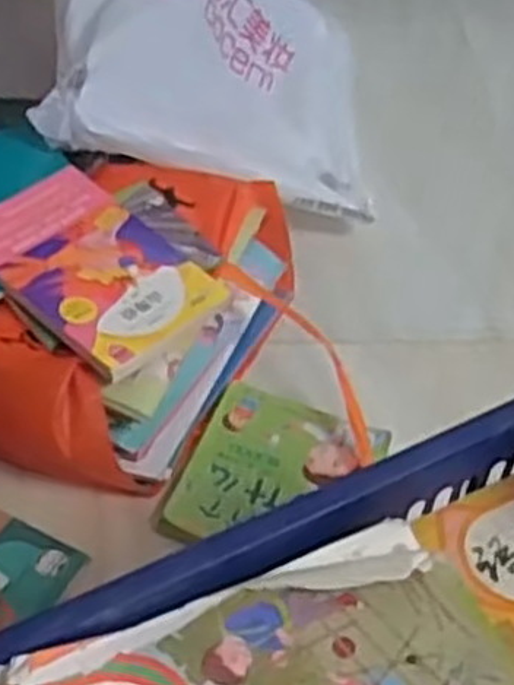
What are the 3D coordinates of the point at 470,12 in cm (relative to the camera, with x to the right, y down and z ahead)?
(31.9, -49.3, 162.6)

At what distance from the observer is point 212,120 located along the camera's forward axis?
1209 mm

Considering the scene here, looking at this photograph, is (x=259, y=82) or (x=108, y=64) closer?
(x=108, y=64)

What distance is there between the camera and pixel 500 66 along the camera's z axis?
1500 mm

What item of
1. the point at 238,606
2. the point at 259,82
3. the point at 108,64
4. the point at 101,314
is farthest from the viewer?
the point at 259,82

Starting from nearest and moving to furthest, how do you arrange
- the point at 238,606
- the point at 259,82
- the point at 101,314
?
1. the point at 238,606
2. the point at 101,314
3. the point at 259,82

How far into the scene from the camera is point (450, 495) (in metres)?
0.690

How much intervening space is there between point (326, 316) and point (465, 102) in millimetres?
469

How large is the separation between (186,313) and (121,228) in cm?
11.6

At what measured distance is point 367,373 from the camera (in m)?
1.106

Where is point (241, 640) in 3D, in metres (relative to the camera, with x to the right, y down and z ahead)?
(-0.008, 0.165, 0.571)

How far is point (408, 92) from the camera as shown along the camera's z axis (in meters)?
1.478

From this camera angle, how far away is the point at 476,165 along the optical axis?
1.374 m

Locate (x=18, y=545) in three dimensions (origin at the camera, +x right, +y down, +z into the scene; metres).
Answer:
(-0.214, 0.182, 0.918)

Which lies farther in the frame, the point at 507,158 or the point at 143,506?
the point at 507,158

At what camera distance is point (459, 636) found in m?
0.580

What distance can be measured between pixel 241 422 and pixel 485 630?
18.36 inches

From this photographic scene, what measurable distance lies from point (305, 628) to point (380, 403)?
50.7 centimetres

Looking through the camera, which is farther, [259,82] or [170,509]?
[259,82]

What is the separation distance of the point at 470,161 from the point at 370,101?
175 mm

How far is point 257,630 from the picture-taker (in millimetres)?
576

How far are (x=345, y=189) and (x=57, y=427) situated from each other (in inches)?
19.19

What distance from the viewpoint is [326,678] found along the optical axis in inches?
21.98
